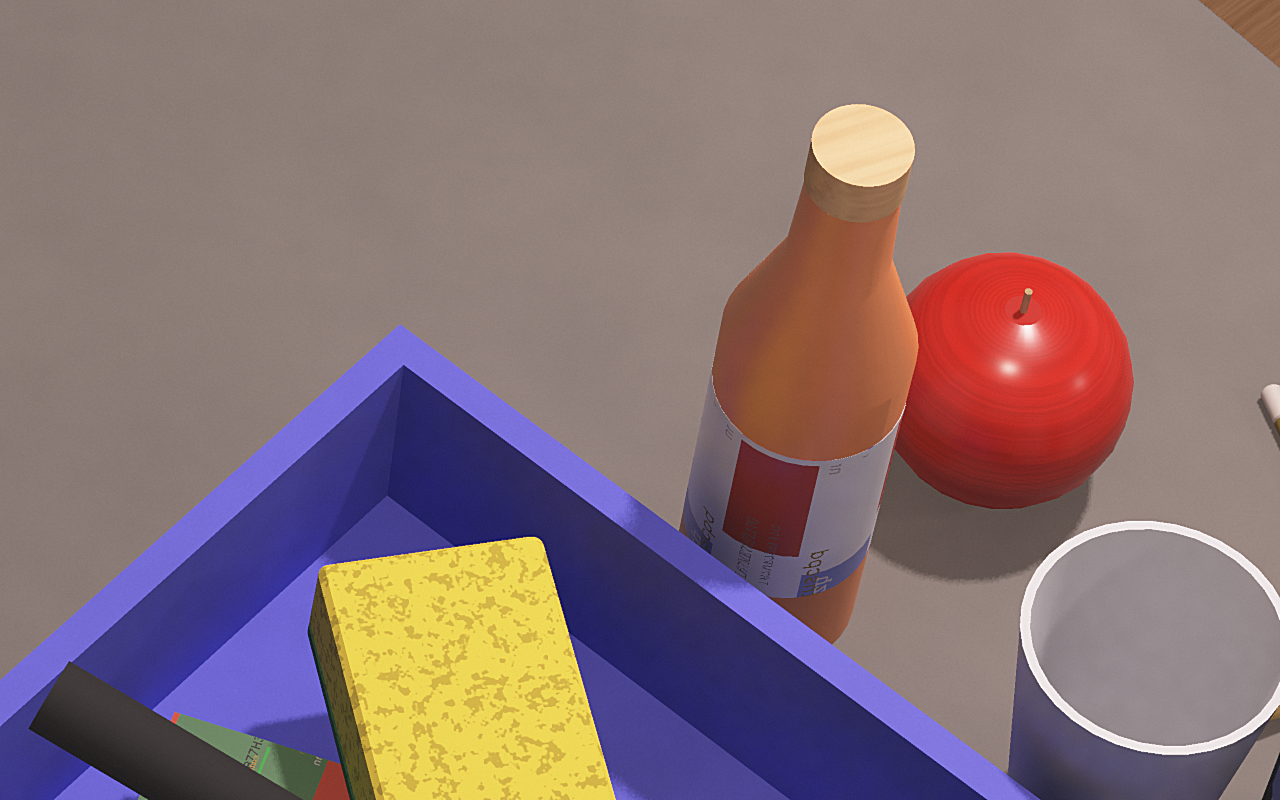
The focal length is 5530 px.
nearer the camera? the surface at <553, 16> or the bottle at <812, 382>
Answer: the bottle at <812, 382>
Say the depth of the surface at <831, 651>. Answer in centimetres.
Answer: about 167 cm
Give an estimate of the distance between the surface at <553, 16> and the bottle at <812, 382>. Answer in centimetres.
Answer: about 30 cm
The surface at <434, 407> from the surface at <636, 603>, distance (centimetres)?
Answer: about 9 cm
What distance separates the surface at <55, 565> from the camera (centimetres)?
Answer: about 175 cm
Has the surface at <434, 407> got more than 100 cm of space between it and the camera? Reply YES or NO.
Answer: YES
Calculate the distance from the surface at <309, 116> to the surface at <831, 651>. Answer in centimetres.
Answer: about 31 cm
